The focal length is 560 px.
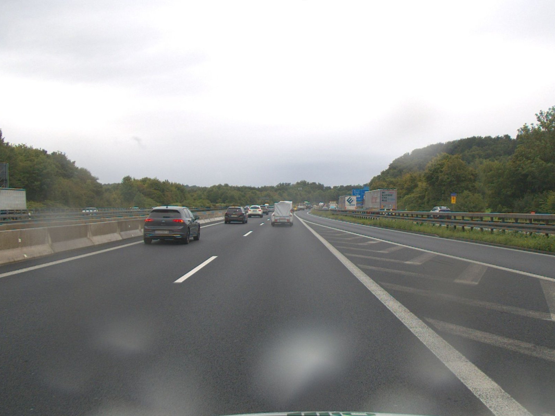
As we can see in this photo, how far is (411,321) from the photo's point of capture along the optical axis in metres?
7.45

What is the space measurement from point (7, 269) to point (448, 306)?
10.2 m

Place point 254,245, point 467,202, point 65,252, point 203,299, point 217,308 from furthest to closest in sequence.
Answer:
point 467,202 > point 254,245 > point 65,252 > point 203,299 > point 217,308

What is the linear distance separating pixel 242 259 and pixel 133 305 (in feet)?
25.5

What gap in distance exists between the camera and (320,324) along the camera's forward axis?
23.7 ft

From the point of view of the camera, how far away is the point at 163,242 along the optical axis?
69.5 ft

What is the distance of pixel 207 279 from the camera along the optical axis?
11862 millimetres

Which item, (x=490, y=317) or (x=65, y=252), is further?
(x=65, y=252)

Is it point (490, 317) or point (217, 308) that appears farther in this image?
point (217, 308)

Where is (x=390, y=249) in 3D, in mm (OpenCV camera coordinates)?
(4157, 1470, 20446)

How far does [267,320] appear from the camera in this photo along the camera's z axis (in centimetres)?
761

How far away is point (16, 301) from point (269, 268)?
6.17 meters

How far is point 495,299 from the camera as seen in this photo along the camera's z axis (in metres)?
9.42

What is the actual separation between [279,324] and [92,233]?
50.0ft

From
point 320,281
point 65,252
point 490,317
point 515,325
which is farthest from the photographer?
point 65,252

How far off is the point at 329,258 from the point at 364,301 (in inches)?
310

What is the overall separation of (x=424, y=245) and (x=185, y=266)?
1231cm

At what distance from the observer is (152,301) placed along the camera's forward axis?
358 inches

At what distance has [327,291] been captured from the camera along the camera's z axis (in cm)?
1006

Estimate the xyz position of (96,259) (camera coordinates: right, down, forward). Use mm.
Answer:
(-5003, 1371, 15785)

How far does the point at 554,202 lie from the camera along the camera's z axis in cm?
7444

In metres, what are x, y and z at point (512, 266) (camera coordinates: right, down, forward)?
(6.38, 1.51, 14.98)

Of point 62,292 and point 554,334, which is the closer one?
point 554,334
